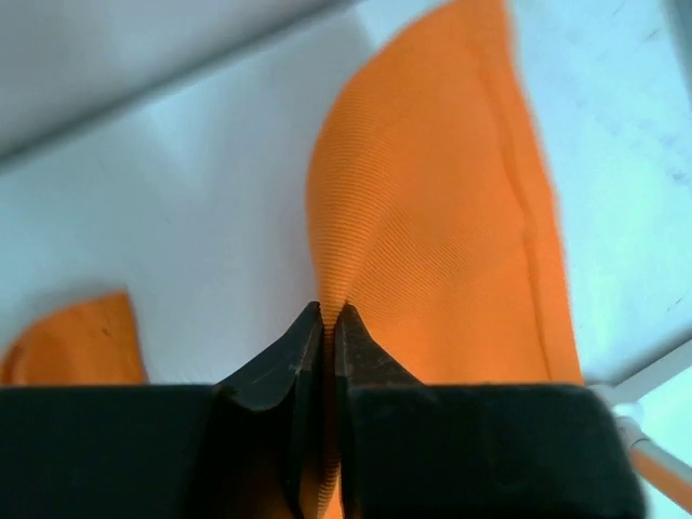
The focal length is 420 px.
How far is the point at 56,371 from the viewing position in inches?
9.44

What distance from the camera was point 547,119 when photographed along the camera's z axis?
293 millimetres

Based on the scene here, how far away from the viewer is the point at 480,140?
25.3 centimetres

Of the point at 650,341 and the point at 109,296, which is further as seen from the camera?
the point at 650,341

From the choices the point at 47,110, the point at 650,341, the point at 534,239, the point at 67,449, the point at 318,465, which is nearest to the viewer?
the point at 67,449

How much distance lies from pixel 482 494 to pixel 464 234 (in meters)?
0.221

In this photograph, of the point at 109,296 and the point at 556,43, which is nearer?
the point at 109,296

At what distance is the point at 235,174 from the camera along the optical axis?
25.8 centimetres

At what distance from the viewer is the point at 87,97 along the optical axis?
238mm

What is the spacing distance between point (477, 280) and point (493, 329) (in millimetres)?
36

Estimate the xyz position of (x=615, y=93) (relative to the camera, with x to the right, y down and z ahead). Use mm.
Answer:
(193, -124, 302)

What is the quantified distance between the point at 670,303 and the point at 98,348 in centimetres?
41.3

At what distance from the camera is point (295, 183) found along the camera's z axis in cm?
26.6

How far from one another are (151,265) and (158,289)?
0.049ft

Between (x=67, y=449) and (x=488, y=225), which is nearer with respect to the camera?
(x=67, y=449)

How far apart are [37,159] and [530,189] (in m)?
0.303

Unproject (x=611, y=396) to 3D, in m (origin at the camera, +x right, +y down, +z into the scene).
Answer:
(0.195, 0.097, 0.311)

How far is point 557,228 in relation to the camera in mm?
300

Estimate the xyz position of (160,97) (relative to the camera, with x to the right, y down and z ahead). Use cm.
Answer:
(-11.1, -9.9, 24.7)

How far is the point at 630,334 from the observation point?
328mm

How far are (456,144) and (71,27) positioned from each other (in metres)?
0.224

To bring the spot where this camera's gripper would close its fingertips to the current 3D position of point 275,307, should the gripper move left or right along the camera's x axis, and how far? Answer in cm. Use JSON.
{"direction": "left", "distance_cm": 4.2}

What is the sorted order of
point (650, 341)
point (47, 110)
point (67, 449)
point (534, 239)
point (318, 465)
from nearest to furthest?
point (67, 449) < point (318, 465) < point (47, 110) < point (534, 239) < point (650, 341)

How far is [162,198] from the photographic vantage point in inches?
9.93

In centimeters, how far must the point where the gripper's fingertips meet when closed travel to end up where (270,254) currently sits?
12.8

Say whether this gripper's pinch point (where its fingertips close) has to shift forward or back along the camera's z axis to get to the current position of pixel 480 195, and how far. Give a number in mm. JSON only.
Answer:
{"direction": "forward", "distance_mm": 102}

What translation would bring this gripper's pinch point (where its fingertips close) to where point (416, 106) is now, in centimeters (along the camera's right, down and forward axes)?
(4.1, -9.8, 6.7)
